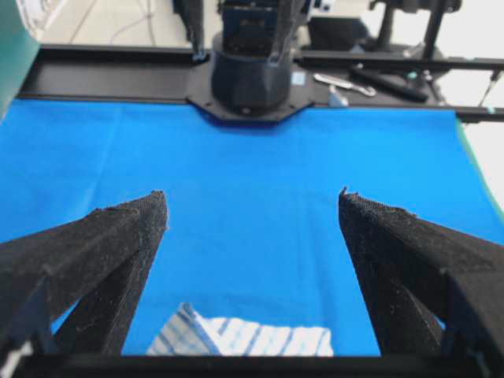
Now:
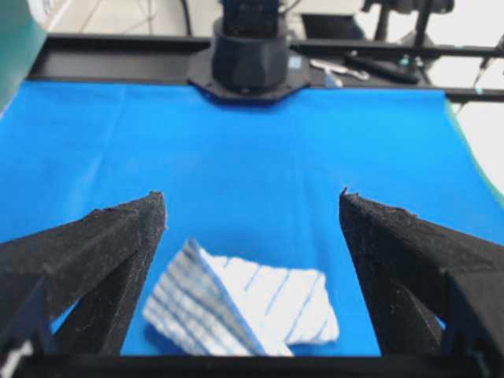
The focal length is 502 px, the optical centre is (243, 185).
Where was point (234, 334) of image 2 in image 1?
out of view
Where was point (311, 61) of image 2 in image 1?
[315, 75]
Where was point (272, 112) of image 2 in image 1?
[274, 134]
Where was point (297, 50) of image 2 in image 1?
[300, 63]
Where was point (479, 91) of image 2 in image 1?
[492, 110]
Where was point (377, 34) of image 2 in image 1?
[382, 31]
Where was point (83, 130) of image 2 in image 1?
[75, 155]
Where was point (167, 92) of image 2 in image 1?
[164, 112]
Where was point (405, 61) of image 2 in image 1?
[414, 74]
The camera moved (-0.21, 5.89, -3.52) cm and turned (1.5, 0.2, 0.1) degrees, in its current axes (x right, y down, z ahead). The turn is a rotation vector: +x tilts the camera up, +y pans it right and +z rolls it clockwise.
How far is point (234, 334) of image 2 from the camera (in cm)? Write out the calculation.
Match in image 1: out of view, so can't triangulate
Depth ~ 42.4 cm
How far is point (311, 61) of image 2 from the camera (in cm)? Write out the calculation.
Match in image 1: (315, 75)
Lens distortion: small
Corrected for the turn = (315, 75) rotated by (-1.5, -0.2, -0.1) degrees = (313, 89)
Shift in y = 89 - 61 = 28 px
Pixels from centre = 89 - 185 = -96 px
Depth = (focal length * move down - pixels from centre * move ahead) / shift = (502 * 5.89 - (-96) * (-3.52)) / 28 = (2956.78 - 337.92) / 28 = 2618.86 / 28 = 93.5 cm
